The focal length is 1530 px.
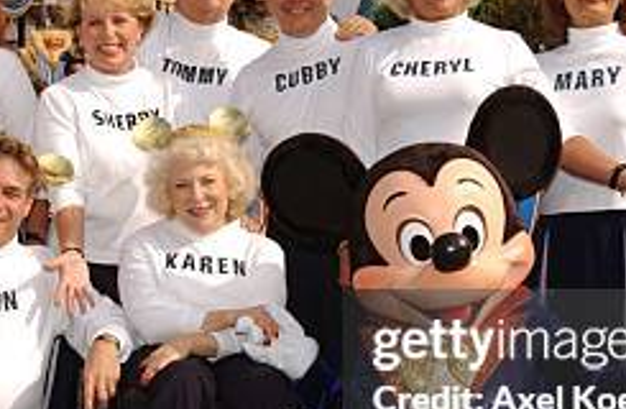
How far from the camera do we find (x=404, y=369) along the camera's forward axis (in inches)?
167

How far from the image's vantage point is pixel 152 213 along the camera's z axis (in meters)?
4.77

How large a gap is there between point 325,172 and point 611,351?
1015 millimetres

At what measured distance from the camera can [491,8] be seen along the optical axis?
6991 cm

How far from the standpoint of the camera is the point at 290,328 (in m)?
4.33

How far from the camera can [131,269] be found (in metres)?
4.40

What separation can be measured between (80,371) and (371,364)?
36.6 inches

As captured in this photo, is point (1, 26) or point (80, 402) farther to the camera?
point (1, 26)

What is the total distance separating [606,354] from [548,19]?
1.12m

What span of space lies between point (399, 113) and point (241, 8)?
155ft

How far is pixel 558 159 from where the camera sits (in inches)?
175

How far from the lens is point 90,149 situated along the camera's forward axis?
4.78 m

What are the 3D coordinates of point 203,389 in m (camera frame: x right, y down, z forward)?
(-0.29, 0.49, 4.07)

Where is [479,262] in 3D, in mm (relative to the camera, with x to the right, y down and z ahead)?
(448, 156, 4185)

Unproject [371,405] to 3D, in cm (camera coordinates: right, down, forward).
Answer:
(16, 56, 430)

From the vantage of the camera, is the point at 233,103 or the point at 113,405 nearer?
the point at 113,405

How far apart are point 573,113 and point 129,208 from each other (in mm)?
1407

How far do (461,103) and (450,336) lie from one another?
27.5 inches

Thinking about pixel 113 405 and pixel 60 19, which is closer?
pixel 113 405

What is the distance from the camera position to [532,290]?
15.5 ft

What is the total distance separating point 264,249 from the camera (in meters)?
4.44
